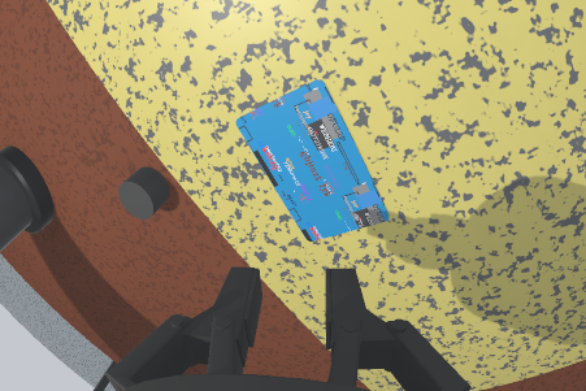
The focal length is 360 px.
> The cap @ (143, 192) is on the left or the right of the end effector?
left
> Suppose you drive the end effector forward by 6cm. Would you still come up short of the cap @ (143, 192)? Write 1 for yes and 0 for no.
1
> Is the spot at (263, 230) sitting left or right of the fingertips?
left
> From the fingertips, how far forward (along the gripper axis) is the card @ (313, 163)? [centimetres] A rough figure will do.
7
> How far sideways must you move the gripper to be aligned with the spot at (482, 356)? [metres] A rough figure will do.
right by 0.14
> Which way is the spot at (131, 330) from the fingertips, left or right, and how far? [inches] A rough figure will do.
left by 8
